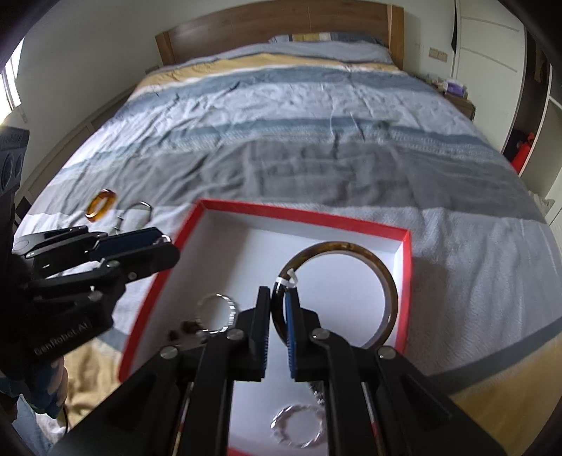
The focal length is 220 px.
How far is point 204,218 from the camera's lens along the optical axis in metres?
0.222

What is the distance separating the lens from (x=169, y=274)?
0.184 metres

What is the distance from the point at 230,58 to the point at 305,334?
138.6 cm

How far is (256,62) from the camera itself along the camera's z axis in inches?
33.62

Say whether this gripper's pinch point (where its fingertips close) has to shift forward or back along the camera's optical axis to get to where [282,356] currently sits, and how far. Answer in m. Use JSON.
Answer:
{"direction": "forward", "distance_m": 0.024}

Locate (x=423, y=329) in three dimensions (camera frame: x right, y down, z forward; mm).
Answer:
(126, 81, 142)

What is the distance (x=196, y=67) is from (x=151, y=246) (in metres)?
1.384

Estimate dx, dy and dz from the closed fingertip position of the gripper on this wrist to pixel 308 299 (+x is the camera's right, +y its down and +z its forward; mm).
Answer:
(25, 18, 47)

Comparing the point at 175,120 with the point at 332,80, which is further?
the point at 332,80

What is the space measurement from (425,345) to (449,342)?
0.089 ft

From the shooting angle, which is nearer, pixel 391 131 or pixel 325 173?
pixel 325 173

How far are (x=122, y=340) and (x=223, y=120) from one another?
47.0 cm

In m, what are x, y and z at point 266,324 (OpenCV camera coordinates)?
(-0.005, 0.039, 0.090)

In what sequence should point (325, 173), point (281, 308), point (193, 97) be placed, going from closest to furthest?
point (281, 308), point (325, 173), point (193, 97)

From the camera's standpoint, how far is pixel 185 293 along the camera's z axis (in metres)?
0.196

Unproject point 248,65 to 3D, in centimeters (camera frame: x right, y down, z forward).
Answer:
(-15.3, -88.7, 85.5)

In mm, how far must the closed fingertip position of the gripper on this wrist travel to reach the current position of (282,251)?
82

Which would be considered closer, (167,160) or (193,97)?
(167,160)

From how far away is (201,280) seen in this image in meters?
0.203

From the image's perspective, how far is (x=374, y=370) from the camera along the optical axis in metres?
0.060

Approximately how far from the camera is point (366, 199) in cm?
23.3

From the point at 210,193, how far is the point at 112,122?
42.03 inches

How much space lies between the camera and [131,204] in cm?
29.8

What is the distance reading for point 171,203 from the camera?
28.0 cm

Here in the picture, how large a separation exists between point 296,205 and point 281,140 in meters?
0.164

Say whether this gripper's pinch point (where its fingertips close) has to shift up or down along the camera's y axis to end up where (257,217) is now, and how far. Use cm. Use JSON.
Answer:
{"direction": "up", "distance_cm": 5.4}

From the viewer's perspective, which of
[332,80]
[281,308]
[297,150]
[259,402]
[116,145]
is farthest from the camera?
[332,80]
